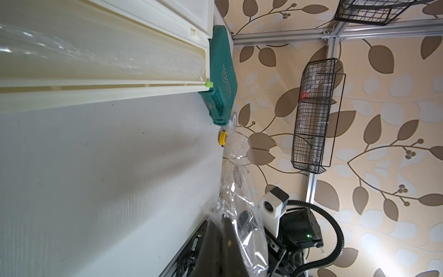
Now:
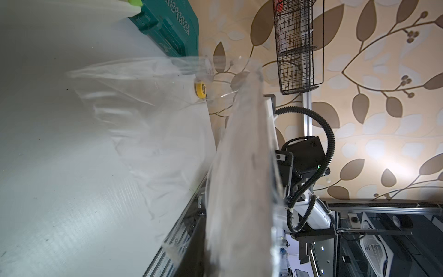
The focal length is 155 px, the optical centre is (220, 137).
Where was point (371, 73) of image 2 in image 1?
[373, 172]
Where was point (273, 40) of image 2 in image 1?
[294, 117]
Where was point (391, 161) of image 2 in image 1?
[384, 261]
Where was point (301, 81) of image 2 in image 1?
[310, 159]
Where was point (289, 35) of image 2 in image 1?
[307, 119]
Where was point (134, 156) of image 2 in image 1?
[162, 190]
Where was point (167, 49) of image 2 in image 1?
[211, 106]
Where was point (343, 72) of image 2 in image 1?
[348, 163]
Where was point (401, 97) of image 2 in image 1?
[398, 202]
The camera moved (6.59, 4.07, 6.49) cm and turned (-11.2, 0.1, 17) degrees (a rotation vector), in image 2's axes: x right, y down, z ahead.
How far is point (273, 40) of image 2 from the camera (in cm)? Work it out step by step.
Match in image 1: (294, 117)
Lens distortion: small, but non-square pixels can throw off triangulation
Depth ≈ 59.4 cm
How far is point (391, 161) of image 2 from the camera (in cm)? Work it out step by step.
Match in image 1: (384, 261)
Lens distortion: small, but non-square pixels can throw off triangulation
Depth ≈ 62.2 cm
